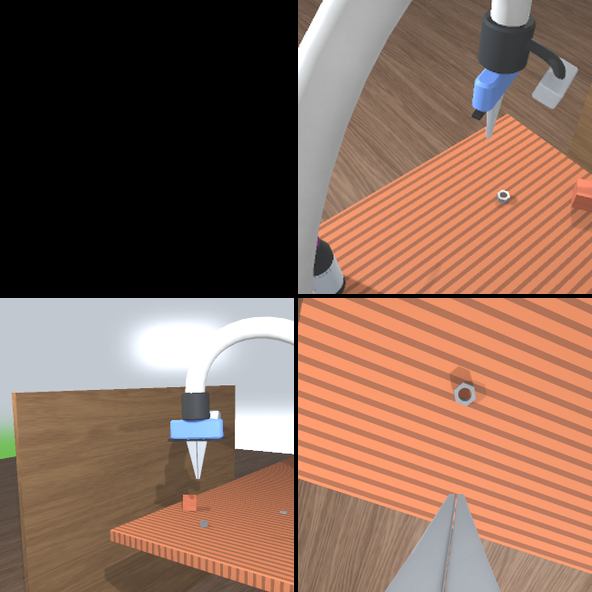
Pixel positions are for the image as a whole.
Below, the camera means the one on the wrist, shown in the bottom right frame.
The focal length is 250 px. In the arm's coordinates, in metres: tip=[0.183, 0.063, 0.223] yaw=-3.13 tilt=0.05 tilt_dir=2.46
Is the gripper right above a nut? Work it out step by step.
Nut: at (462, 400)
Going straight down, the gripper lands at: (460, 432)
Error right in the image ≈ 0.003 m
Error up in the image ≈ 0.035 m
Image right, in the arm's axes = (cos(yaw), sin(yaw)) = (cos(-3.13), sin(-3.13)) = (-1.000, -0.012)
Image up, in the arm's axes = (-sin(yaw), cos(yaw)) = (0.012, -1.000)
Move = error right * image right + error up * image up = 0.003 * (-1.000, -0.012) + 0.035 * (0.012, -1.000) = (-0.003, -0.035) m
Target = tip + move = (0.183, 0.063) + (-0.003, -0.035) = (0.180, 0.028) m
Distance to move = sqrt((-0.003)^2 + (-0.035)^2) = 0.035 m
Lined up (within 0.02 m)? 0.035 >= 0.02, so no
